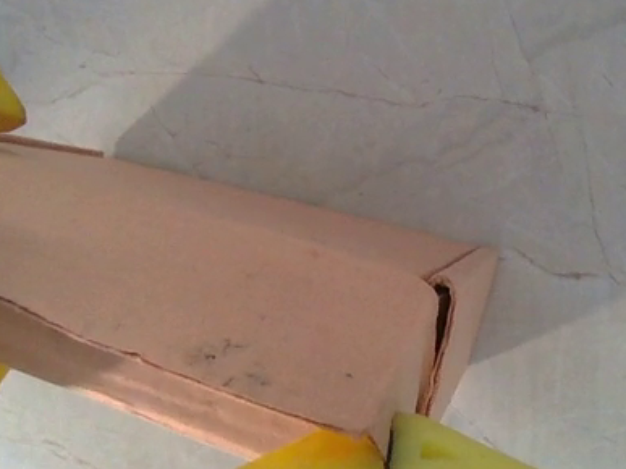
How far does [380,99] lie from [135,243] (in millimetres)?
120

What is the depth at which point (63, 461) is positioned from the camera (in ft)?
0.852

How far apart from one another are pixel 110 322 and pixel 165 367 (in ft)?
0.046

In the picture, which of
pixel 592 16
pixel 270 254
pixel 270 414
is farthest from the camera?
pixel 592 16

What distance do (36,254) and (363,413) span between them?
0.212 feet

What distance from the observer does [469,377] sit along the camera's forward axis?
0.203 meters

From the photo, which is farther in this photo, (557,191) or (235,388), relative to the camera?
(557,191)

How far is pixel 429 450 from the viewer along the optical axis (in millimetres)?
80

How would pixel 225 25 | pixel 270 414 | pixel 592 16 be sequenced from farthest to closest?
1. pixel 225 25
2. pixel 592 16
3. pixel 270 414

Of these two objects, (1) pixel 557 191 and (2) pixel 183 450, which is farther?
(2) pixel 183 450

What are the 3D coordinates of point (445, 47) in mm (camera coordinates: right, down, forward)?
(44, -62, 204)

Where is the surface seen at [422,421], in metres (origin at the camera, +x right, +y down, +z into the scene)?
(0.015, 0.026, 0.087)

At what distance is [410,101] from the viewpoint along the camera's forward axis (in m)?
0.209

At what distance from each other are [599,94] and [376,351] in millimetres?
138

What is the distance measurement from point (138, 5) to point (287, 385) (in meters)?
0.202

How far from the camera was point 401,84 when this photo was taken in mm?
210

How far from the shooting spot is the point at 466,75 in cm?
20.2

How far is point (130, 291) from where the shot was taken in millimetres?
104

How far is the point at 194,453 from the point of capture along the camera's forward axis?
239 mm

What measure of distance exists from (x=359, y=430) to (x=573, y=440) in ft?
0.460

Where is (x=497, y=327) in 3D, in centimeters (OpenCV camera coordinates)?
(5.9, 3.0, 20.0)

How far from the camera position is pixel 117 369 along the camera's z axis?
9.5 centimetres

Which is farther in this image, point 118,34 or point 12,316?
point 118,34
